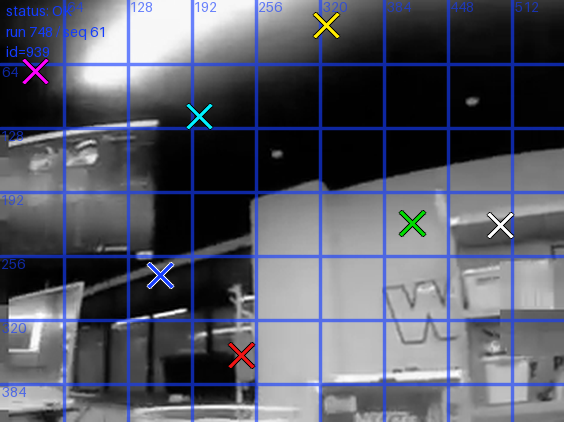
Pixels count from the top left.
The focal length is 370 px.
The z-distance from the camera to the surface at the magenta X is 1.83 m.
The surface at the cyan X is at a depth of 2.52 m.
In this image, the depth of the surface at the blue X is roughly 4.49 m.
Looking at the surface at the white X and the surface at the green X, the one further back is the surface at the green X.
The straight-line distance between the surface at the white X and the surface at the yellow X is 1.57 m.
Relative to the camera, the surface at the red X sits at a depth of 2.49 m.
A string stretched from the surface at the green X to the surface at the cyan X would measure 1.79 m.
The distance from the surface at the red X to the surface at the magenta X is 2.45 m.
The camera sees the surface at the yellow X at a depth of 1.93 m.
